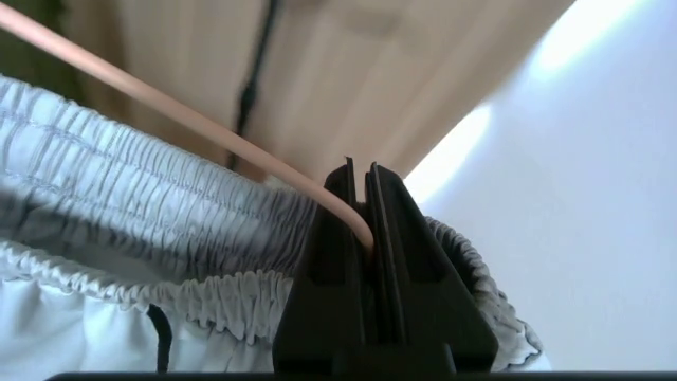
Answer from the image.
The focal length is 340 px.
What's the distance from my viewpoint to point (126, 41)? 73.1 cm.
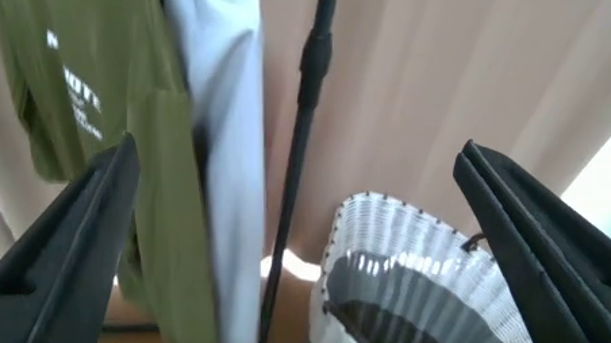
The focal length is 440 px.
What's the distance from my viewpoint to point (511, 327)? 82.9 cm.
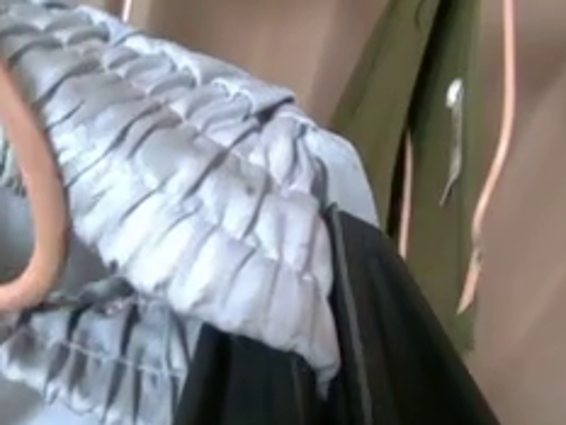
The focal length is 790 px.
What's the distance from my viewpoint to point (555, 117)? 67.0 cm.
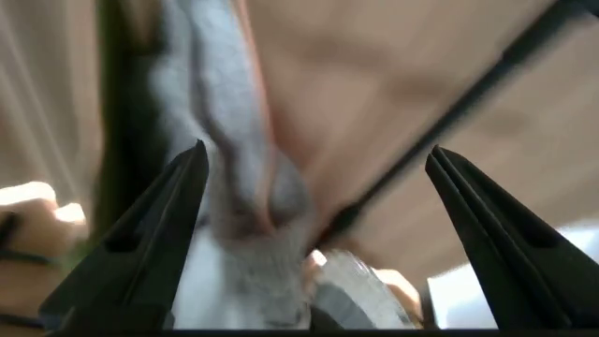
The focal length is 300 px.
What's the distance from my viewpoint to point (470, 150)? 74.0 cm.
